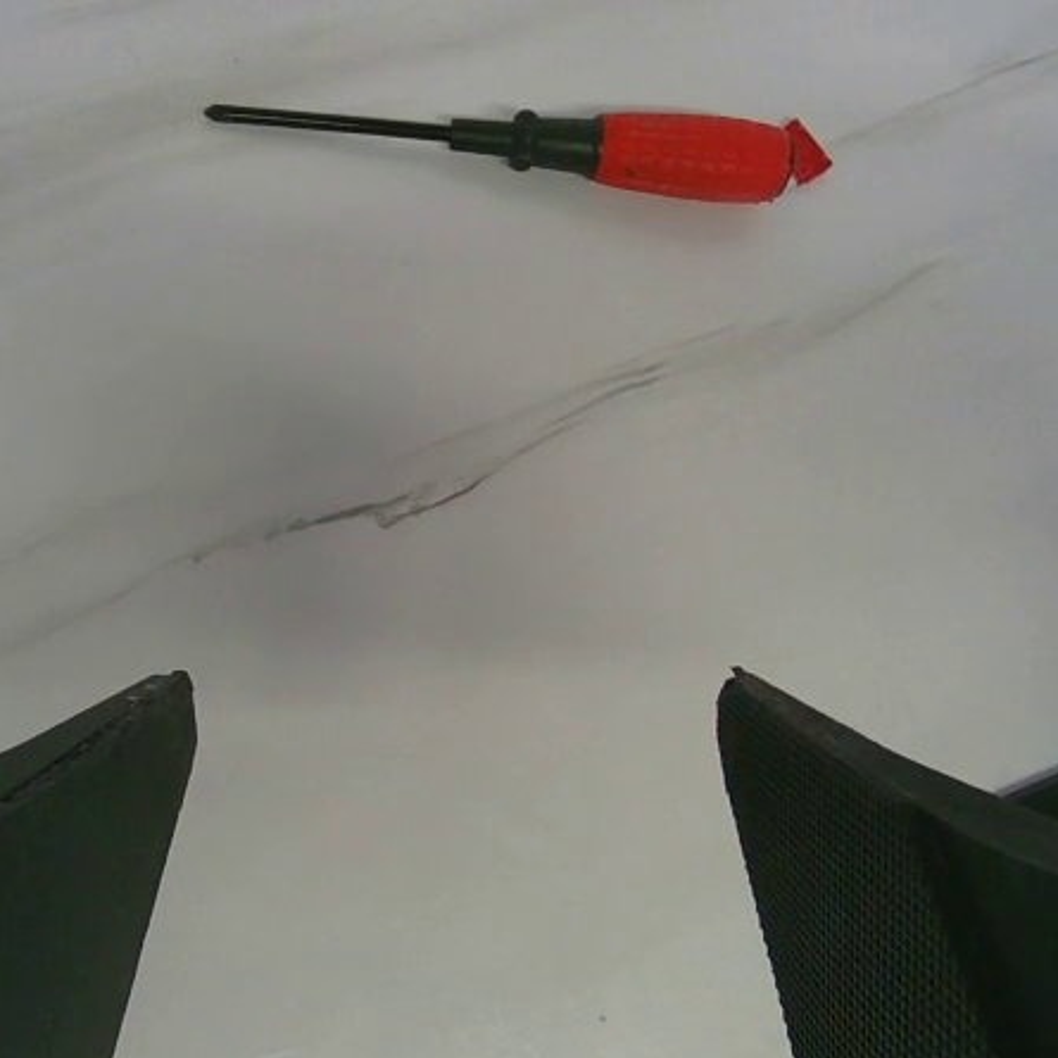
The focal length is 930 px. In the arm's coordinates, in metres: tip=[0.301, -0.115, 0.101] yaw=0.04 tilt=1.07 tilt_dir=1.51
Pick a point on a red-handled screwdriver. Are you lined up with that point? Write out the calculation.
Red-handled screwdriver: pixel (678, 155)
Spot straight below the gripper: (362, 708)
Gap right in the picture ≈ 0.083 m
Gap up in the picture ≈ 0.154 m
Picture right, in the arm's axes = (cos(yaw), sin(yaw)) = (cos(0.04), sin(0.04)) = (0.999, 0.040)
Picture up, in the arm's axes = (-sin(yaw), cos(yaw)) = (-0.040, 0.999)
Move = gap right · picture right + gap up · picture up = 0.083 · (0.999, 0.040) + 0.154 · (-0.040, 0.999) = (0.077, 0.157) m
New position = tip + move = (0.301, -0.115) + (0.077, 0.157) = (0.378, 0.042) m
Length of the move = √(0.077² + 0.157²) = 0.175 m
Lined up (within 0.02 m)? 0.175 ≥ 0.02, so no
